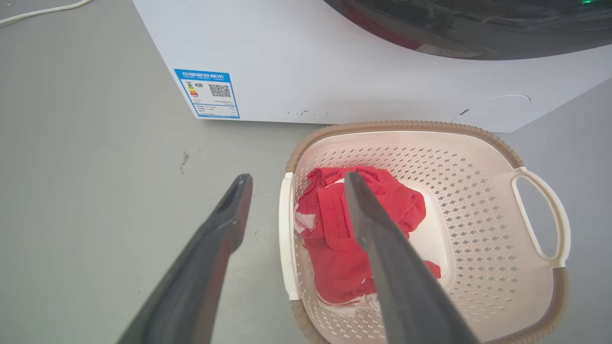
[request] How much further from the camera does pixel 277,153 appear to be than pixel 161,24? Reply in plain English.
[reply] Something like 189 millimeters.
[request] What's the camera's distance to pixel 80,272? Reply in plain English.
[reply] Somewhere near 332 millimeters.
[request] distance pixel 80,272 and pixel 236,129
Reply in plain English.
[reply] Looks like 326 millimeters.
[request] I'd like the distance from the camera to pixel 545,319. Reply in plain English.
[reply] Estimated at 215 millimeters.
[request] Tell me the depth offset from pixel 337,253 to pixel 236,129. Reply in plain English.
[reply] Approximately 143 millimeters.
